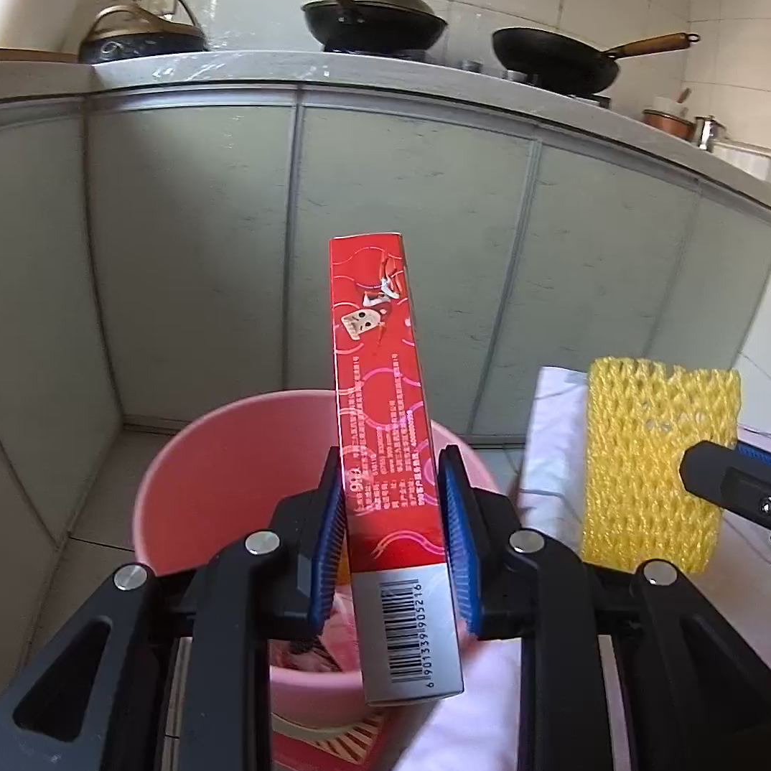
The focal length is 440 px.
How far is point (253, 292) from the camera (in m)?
0.743
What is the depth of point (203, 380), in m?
0.820
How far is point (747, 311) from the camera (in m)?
0.897
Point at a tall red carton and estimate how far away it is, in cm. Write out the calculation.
Position in the image: (382, 380)
Endpoints: (342, 474), (436, 462)
Apparent span = √((436 − 342)² + (474 − 462)²) = 95 px
Real span ≈ 2.3 cm
Depth = focal length × real span ÷ apparent span = 440 × 2.3 ÷ 95 = 10.7 cm
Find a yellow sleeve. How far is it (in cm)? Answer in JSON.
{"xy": [657, 457], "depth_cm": 13.0}
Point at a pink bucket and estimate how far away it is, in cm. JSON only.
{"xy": [205, 487], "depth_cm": 28.6}
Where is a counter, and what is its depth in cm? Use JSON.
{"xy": [255, 66], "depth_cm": 54.3}
